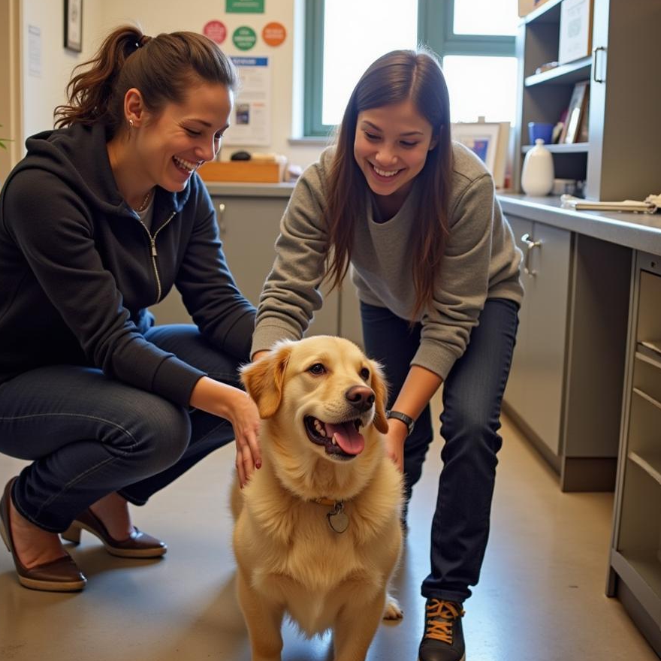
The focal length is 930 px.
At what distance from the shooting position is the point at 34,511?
1944mm

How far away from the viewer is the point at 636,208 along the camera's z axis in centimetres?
253

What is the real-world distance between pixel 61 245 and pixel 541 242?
67.5 inches

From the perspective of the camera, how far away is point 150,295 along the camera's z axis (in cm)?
201

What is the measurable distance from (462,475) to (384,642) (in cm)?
38

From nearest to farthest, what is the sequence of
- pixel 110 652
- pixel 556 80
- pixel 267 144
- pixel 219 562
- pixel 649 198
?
pixel 110 652 < pixel 219 562 < pixel 649 198 < pixel 556 80 < pixel 267 144

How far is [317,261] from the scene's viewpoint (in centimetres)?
186

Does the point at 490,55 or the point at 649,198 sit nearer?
the point at 649,198

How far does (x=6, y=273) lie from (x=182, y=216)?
16.4 inches

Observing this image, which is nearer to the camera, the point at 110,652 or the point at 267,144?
the point at 110,652

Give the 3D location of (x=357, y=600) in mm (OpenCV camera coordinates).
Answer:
(43, 439, 1504)

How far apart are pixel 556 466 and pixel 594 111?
112cm

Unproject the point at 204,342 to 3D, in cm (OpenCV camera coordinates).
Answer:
(-29, 3, 215)

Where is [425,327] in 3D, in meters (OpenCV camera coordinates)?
(0.18, -0.01, 1.81)

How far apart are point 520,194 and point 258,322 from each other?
2.50 meters

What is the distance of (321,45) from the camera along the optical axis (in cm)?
506

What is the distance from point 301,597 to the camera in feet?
4.93

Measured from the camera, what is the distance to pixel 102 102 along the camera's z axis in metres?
1.91

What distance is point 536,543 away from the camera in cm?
236

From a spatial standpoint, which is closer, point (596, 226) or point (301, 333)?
point (301, 333)

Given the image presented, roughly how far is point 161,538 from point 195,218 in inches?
31.4

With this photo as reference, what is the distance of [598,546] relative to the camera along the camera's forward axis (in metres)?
2.35

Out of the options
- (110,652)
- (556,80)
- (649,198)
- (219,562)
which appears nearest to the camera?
(110,652)
